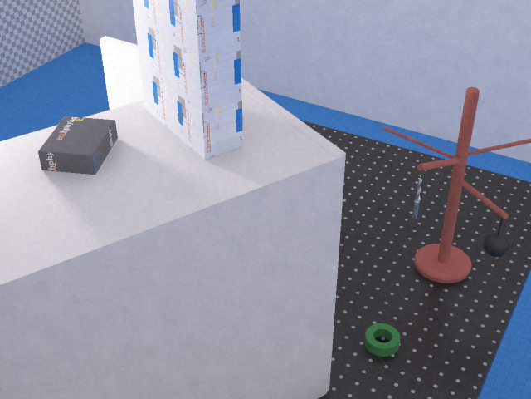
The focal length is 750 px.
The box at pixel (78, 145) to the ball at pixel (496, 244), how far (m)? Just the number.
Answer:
0.70
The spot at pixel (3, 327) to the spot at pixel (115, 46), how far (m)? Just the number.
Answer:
0.58
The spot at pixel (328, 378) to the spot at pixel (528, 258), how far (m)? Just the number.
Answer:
0.52
